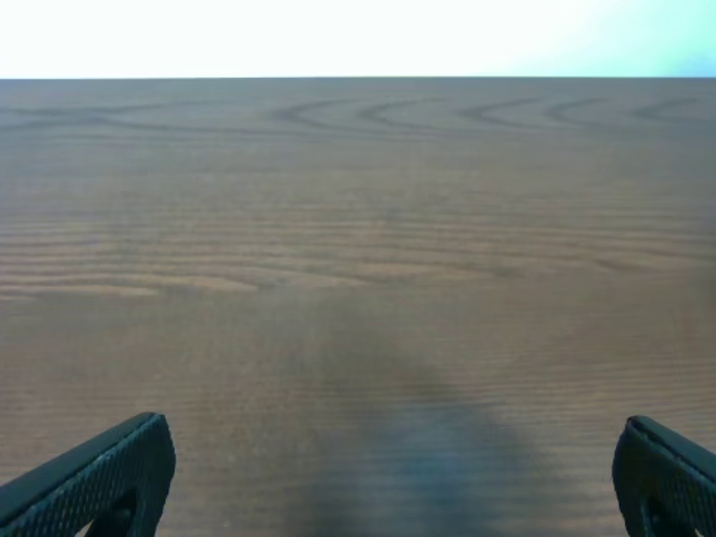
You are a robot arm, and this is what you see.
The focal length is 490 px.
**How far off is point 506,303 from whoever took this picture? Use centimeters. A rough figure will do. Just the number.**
31

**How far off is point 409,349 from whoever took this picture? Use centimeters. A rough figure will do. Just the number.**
29

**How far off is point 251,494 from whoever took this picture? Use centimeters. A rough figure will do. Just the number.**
23

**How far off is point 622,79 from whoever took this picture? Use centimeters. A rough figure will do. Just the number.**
60

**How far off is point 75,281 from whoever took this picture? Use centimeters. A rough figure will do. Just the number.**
33

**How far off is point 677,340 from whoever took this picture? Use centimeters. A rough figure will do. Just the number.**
29

